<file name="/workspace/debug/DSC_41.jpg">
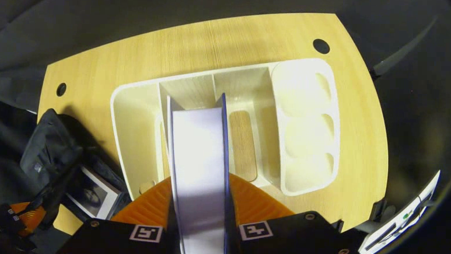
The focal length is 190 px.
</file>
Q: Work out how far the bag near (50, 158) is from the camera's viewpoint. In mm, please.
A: about 315mm
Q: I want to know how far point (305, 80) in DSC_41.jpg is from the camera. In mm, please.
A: about 257mm
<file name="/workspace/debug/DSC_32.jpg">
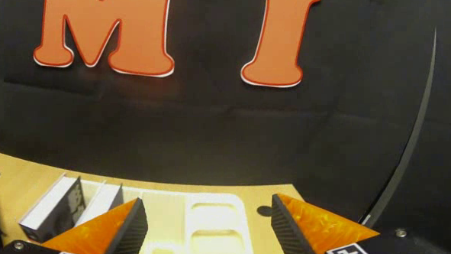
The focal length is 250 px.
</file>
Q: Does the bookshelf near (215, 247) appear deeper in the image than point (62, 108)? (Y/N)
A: N
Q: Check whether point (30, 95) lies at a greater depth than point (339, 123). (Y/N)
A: N
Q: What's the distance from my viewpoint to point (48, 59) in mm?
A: about 461mm
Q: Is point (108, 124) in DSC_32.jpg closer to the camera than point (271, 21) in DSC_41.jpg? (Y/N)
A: N
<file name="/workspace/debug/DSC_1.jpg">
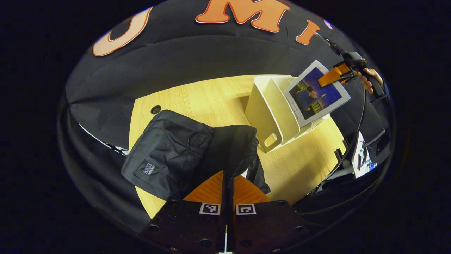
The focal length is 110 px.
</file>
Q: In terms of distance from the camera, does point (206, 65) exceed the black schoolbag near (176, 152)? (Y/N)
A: Y
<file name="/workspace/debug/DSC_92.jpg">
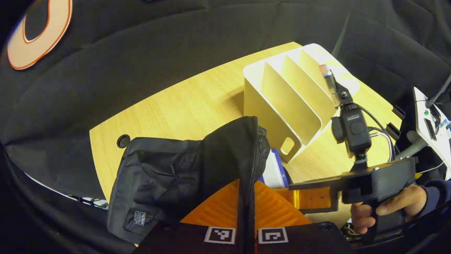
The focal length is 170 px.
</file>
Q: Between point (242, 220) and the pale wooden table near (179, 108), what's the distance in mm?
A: about 538mm
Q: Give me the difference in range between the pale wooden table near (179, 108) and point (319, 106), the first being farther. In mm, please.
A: about 127mm
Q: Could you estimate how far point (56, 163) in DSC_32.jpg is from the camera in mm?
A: about 644mm
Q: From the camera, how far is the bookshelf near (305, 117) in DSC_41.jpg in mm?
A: about 258mm
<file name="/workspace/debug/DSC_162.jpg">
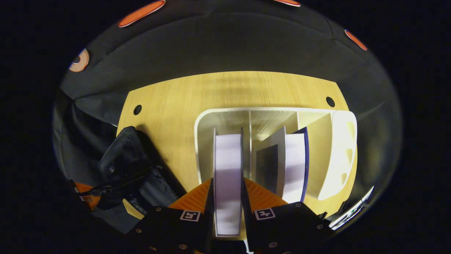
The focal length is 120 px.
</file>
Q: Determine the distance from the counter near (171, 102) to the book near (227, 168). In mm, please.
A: about 380mm
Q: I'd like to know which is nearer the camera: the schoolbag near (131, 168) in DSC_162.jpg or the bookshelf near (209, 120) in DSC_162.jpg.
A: the bookshelf
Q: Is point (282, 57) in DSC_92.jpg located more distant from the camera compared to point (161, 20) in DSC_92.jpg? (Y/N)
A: Y
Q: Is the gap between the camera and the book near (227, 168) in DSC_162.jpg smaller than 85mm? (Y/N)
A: N
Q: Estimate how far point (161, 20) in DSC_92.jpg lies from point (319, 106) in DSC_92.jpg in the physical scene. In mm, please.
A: about 543mm
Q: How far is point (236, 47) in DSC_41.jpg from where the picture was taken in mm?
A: about 451mm
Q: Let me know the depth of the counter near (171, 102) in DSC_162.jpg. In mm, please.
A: about 407mm
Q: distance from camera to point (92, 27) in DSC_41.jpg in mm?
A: about 332mm
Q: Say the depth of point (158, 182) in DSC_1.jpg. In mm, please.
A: about 268mm
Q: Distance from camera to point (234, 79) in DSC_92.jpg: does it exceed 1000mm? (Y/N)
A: N
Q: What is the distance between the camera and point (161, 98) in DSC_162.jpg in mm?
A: about 420mm
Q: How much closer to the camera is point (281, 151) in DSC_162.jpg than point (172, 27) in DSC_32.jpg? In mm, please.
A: 356mm
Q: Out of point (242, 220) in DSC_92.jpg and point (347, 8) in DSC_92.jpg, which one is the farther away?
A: point (347, 8) in DSC_92.jpg
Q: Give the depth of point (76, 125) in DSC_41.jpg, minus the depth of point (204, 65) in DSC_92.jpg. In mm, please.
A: -216mm
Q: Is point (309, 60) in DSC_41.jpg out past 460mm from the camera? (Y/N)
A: N
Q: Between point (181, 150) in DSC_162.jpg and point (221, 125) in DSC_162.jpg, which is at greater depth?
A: point (181, 150) in DSC_162.jpg
